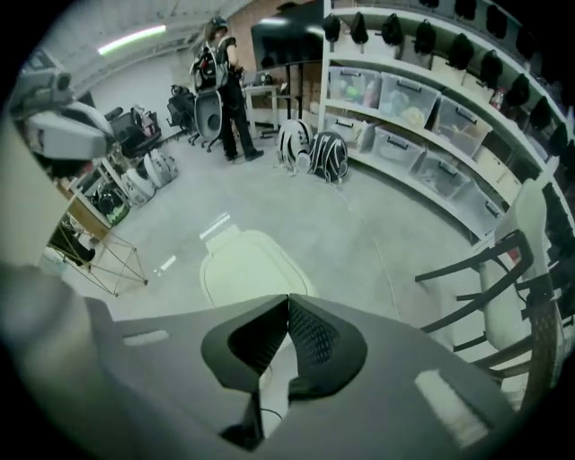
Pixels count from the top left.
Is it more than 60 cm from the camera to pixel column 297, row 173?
yes
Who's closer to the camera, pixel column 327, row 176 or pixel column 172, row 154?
pixel column 327, row 176
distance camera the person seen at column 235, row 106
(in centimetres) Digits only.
97
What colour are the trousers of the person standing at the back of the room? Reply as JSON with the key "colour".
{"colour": "black"}
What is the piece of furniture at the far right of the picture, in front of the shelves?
It is a chair with dark arms and legs and a pale seat.
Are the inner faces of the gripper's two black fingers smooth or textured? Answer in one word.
Textured
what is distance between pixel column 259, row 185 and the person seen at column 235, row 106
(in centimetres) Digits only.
83
